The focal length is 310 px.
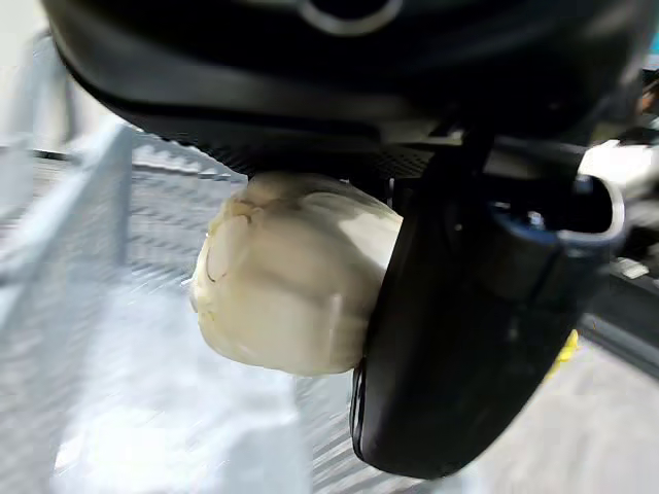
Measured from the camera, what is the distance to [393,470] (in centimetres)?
8.0

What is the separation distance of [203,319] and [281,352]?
0.082ft

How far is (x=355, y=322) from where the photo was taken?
78mm

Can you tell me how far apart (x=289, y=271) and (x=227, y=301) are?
2.0 centimetres

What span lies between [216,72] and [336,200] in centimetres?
4.4

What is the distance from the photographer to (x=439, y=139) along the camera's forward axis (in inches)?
2.11

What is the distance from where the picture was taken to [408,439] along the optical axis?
73 mm

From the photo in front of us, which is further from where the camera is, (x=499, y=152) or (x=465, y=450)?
(x=465, y=450)

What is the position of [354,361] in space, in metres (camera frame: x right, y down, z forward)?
(0.002, 0.027, 0.082)

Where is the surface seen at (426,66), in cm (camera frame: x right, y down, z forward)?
(1.1, -2.6, 4.2)

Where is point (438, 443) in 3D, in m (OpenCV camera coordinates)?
(0.021, 0.043, 0.072)

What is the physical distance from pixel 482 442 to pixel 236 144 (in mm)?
84

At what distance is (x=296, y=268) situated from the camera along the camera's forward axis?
0.076 metres

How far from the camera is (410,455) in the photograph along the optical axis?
7.6 cm

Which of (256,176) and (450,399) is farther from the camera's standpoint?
(256,176)

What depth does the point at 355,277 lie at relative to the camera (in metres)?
0.076

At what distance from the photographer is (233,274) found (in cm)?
8.1

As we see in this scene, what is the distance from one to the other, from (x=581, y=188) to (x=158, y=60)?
0.226 ft

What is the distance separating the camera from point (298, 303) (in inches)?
3.00

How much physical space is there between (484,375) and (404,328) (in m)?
0.017

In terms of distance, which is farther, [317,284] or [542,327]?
[317,284]
